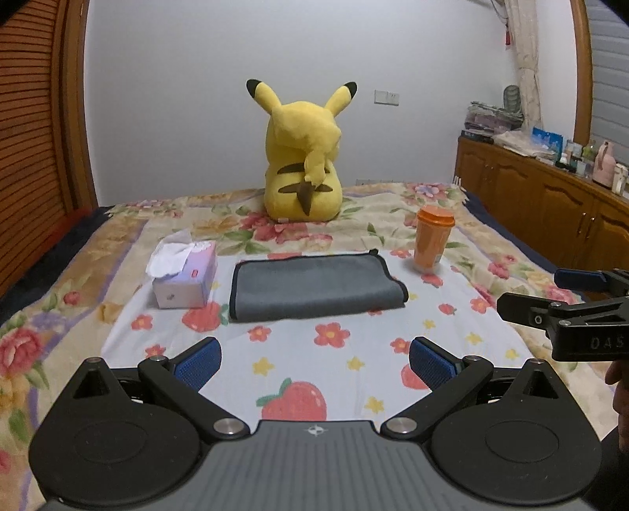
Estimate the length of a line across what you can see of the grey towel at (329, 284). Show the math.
Real size: about 29.6 cm
Endpoints: (230, 293), (395, 279)
Apparent size = sqrt((395 - 230)^2 + (293 - 279)^2) = 166 px
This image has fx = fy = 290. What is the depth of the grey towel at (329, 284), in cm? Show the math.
Depth = focal length * real size / apparent size = 290 * 29.6 / 166 = 51.7 cm
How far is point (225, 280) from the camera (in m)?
0.543
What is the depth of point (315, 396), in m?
0.334
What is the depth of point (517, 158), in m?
1.258
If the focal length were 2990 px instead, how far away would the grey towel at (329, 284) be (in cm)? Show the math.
Depth = focal length * real size / apparent size = 2990 * 29.6 / 166 = 533.2 cm
